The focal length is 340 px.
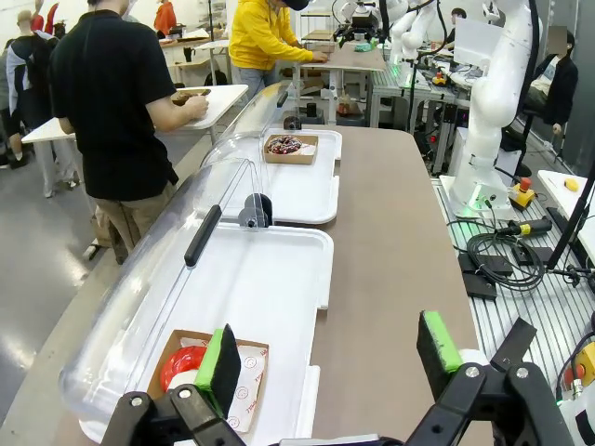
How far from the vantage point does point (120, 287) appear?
33.6cm

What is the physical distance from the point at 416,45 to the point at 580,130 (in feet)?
7.141

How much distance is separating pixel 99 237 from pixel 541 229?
2.301 m

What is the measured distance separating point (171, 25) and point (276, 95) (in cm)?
390.7

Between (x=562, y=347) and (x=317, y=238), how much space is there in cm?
62.2

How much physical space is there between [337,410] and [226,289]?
265 millimetres

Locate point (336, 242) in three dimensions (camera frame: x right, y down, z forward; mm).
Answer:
(75, 27, 643)

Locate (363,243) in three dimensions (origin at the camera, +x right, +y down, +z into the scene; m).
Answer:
(0.129, 0.031, 0.636)

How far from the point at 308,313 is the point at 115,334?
290 millimetres

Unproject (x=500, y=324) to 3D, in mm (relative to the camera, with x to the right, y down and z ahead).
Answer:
(455, 216, 635)

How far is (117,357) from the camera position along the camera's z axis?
290 millimetres

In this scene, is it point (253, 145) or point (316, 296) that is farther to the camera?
point (253, 145)

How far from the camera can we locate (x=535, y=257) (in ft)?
2.471

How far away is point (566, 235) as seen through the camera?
1.897ft

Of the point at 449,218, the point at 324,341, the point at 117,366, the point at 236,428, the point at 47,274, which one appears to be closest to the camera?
the point at 117,366

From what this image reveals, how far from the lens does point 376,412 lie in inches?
15.10

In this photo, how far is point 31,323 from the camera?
1416 mm

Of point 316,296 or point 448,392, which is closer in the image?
point 448,392

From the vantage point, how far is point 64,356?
4.232 feet

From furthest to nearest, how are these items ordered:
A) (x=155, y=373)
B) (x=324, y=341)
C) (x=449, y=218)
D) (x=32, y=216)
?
(x=32, y=216), (x=449, y=218), (x=324, y=341), (x=155, y=373)

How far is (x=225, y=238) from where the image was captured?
641mm

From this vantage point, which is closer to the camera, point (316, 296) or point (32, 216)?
point (316, 296)

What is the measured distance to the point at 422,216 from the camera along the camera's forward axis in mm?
700
